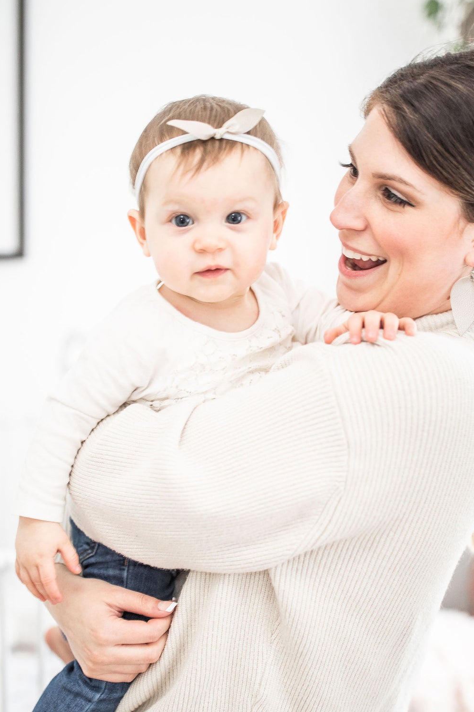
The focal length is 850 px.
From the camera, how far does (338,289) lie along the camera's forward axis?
95 cm

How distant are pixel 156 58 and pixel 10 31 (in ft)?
1.50

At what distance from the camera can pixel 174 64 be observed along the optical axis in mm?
2742

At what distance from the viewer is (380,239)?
87 cm

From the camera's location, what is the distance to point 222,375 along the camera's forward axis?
0.93 m

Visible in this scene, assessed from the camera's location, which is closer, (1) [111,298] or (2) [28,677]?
(2) [28,677]

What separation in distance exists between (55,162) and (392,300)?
1.96 m

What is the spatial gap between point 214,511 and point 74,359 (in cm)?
220

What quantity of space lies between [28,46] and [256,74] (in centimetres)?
75

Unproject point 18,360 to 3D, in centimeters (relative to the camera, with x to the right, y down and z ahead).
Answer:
(-70, 1, 269)

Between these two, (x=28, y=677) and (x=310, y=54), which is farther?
(x=310, y=54)

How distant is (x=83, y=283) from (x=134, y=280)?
0.17 m

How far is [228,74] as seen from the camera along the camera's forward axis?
2828 millimetres

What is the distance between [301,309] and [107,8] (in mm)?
1923

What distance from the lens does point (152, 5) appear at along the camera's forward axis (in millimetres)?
2682

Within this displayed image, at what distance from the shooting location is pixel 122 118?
2704 mm

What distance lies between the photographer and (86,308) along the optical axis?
277 cm

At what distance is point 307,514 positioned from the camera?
71cm

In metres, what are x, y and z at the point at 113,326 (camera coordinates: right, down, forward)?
(-0.13, -0.03, 0.91)

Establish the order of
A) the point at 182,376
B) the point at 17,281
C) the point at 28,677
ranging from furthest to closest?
the point at 17,281 → the point at 28,677 → the point at 182,376

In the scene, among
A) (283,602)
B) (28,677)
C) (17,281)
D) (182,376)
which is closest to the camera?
(283,602)

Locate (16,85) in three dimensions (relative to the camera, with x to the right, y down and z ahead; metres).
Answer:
(-0.66, -0.80, 2.54)

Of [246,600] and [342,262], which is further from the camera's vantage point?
[342,262]
